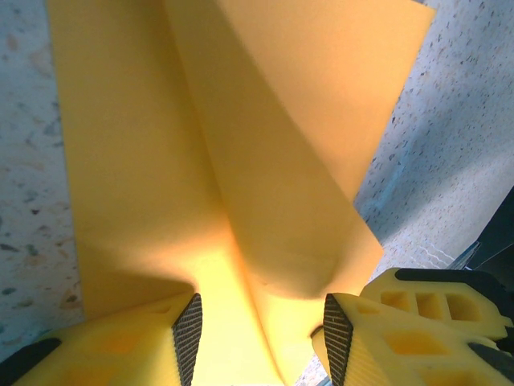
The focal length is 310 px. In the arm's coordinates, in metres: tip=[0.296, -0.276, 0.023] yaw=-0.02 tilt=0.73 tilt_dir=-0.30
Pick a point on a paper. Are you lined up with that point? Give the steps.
Paper: at (223, 121)
Going straight down, the gripper lands at: (237, 282)
Error right in the image ≈ 0.000 m
Error up in the image ≈ 0.056 m
Image right, in the arm's axes = (cos(yaw), sin(yaw)) = (cos(-0.02), sin(-0.02)) = (1.000, -0.020)
Image up, in the arm's axes = (-sin(yaw), cos(yaw)) = (0.020, 1.000)
Move = error right · image right + error up · image up = 0.000 · (1.000, -0.020) + 0.056 · (0.020, 1.000) = (0.001, 0.056) m
Goal = tip + move = (0.296, -0.276) + (0.001, 0.056) = (0.297, -0.220) m
Distance to move = √(0.001² + 0.056²) = 0.056 m
Lined up (within 0.02 m)? 0.056 ≥ 0.02, so no
